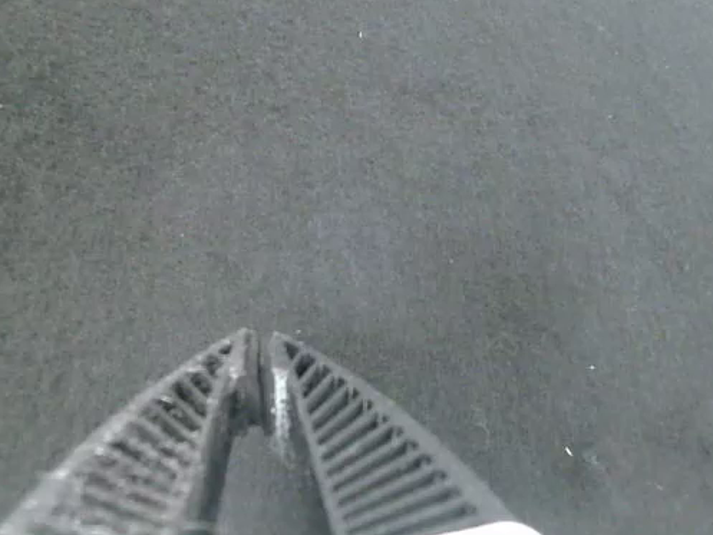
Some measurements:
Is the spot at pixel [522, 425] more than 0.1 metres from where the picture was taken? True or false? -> True
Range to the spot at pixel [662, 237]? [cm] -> 22.2 centimetres
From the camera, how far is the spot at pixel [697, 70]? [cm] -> 25.9 centimetres
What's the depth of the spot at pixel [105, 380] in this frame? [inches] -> 6.0 inches
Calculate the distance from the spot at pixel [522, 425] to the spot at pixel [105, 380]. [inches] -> 4.3 inches
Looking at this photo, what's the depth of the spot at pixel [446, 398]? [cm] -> 17.8 centimetres
